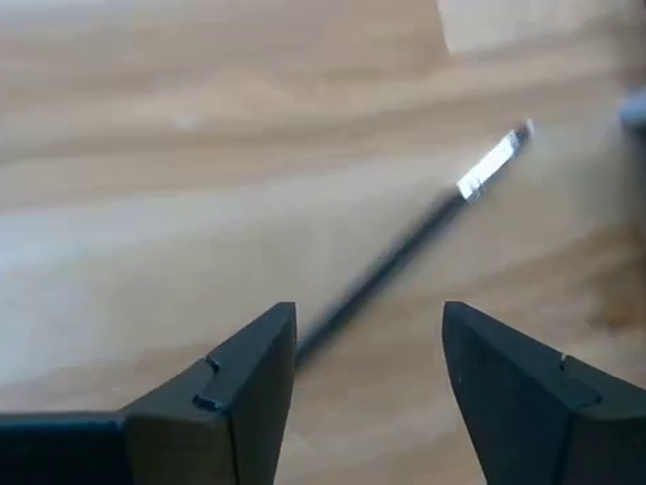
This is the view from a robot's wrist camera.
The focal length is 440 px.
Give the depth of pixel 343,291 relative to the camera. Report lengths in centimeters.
I'd say 15.0 cm.
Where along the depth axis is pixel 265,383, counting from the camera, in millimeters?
Depth: 74 mm.
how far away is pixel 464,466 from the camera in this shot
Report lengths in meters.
About 0.154 m from the camera.
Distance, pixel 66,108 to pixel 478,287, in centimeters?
About 15.0 cm apart.
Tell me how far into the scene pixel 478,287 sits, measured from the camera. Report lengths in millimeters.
Estimated at 157 mm.
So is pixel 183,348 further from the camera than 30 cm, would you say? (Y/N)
N
